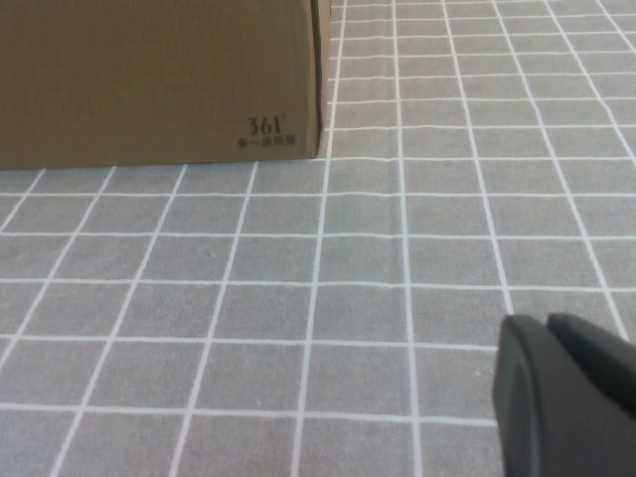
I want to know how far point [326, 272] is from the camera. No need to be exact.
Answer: 13 in
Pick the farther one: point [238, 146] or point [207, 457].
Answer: point [238, 146]
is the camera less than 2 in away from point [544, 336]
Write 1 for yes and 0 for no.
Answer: 0
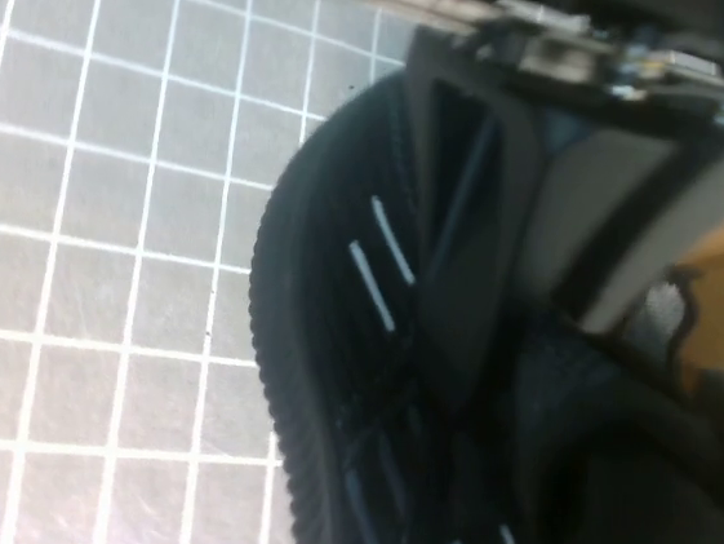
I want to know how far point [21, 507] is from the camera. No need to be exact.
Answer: 14 in
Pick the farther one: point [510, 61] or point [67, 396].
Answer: point [67, 396]
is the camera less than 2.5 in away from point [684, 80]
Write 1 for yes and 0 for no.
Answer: 0
